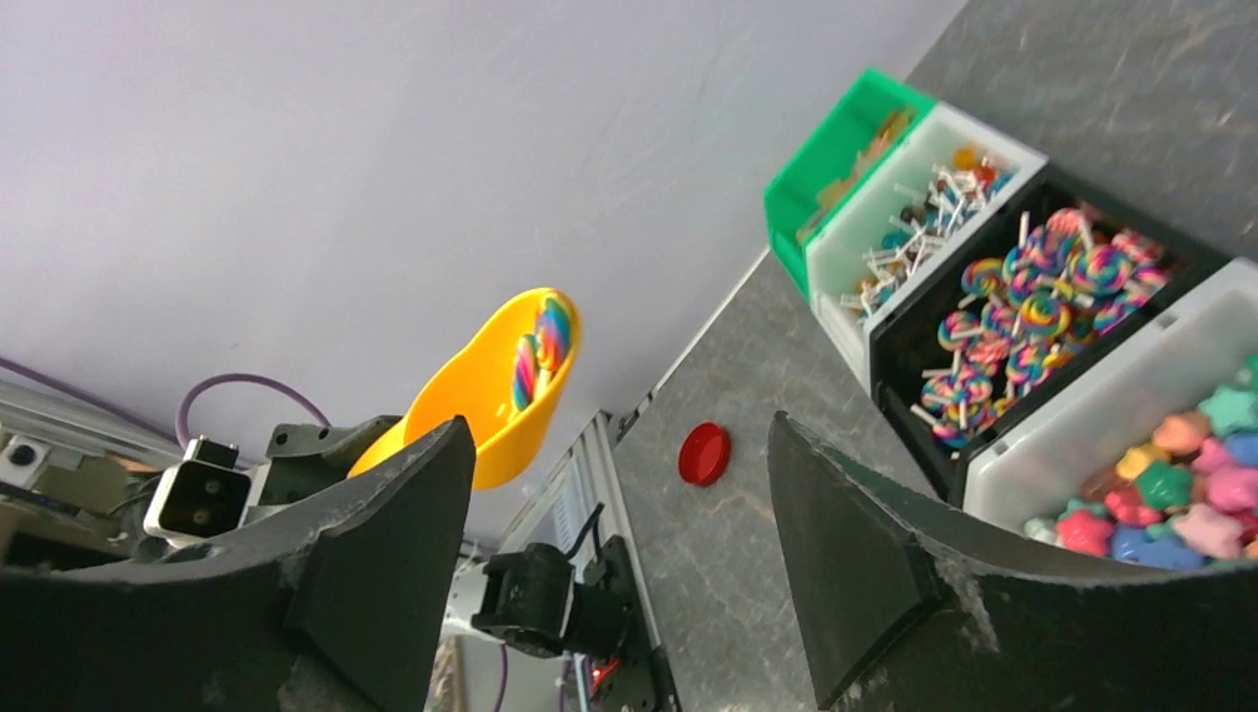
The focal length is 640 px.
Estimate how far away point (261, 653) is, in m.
0.063
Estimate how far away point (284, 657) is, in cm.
6.8
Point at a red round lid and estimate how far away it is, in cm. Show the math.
Location: (705, 448)
Endpoints: (691, 482), (719, 426)
Size in pixels = √((719 − 691)² + (482 − 426)²) = 63 px
Real size ≈ 6.2 cm
Distance from the camera = focal length × real size / size in pixels = 640 × 6.2 / 63 = 63.0 cm
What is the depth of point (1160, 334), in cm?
28.0
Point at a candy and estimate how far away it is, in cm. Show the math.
Location: (1181, 433)
Endpoints: (1166, 451), (1199, 413)
Size in pixels = √((1199 − 1166)² + (451 − 413)²) = 50 px
Real size ≈ 2.3 cm
Distance from the camera = focal length × real size / size in pixels = 640 × 2.3 / 50 = 29.4 cm
